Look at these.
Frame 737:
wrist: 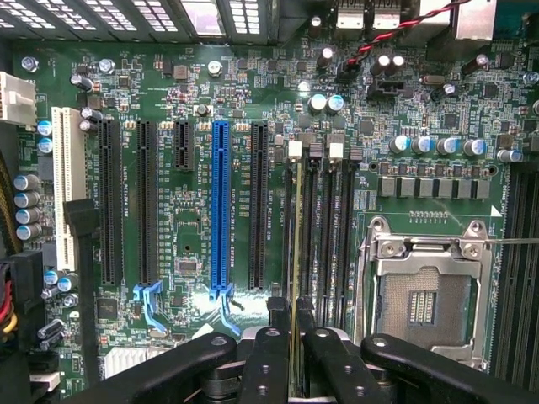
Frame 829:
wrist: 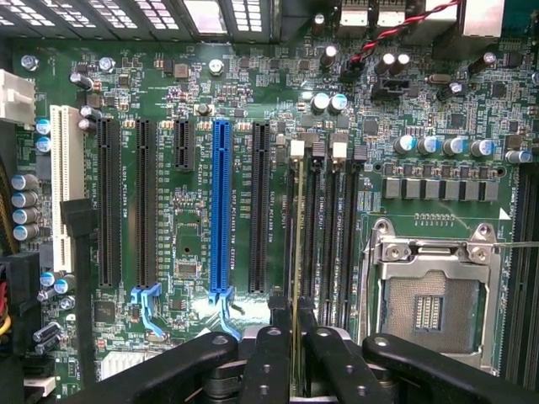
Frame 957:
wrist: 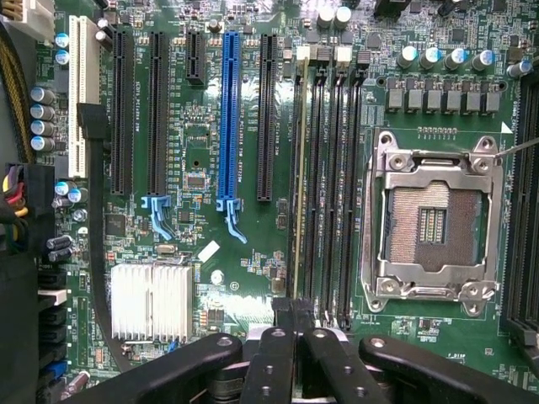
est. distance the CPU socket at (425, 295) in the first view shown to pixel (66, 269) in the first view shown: 20.2cm
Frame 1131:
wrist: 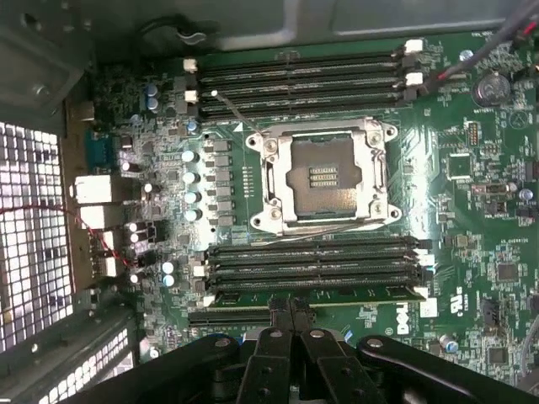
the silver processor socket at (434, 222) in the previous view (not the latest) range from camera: 18.8cm
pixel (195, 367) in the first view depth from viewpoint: 9.0cm
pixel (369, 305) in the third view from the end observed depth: 18.5cm
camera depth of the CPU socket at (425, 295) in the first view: 19.0cm
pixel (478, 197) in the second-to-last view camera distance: 18.5cm
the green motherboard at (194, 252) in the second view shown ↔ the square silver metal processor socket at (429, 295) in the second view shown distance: 13.3cm
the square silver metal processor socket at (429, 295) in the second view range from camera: 18.3cm
